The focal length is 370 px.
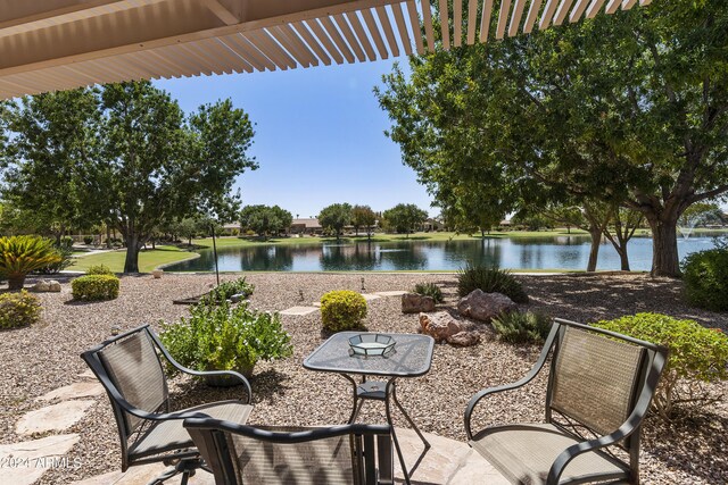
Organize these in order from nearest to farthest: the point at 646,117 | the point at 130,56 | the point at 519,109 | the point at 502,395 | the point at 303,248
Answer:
the point at 130,56 < the point at 502,395 < the point at 646,117 < the point at 519,109 < the point at 303,248

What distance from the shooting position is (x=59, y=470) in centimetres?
245

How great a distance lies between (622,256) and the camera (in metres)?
15.4

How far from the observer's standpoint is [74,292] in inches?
339

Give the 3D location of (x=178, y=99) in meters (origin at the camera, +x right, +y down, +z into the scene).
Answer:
(-8.56, -6.59, 17.23)

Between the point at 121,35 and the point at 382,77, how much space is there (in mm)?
11404

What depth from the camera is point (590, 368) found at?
205 cm

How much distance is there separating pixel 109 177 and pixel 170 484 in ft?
53.2

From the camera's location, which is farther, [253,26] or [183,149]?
[183,149]

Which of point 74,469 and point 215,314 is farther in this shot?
point 215,314

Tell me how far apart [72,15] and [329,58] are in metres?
1.45

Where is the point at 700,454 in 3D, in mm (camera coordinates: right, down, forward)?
(2250, 1424, 2508)

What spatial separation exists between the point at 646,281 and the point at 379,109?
9065mm

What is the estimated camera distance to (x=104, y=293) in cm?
880

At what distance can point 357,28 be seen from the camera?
2.21m

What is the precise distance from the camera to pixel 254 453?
113cm

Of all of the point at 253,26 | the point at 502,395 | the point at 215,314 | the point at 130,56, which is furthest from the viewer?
the point at 215,314

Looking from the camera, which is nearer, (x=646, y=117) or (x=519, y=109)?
(x=646, y=117)

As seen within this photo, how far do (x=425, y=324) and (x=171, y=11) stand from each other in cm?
443

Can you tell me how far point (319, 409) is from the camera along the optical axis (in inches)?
129

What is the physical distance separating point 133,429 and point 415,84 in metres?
10.1

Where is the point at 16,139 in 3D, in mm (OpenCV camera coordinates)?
(-13840, -4123, 14922)

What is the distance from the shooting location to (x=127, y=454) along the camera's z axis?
71.7 inches
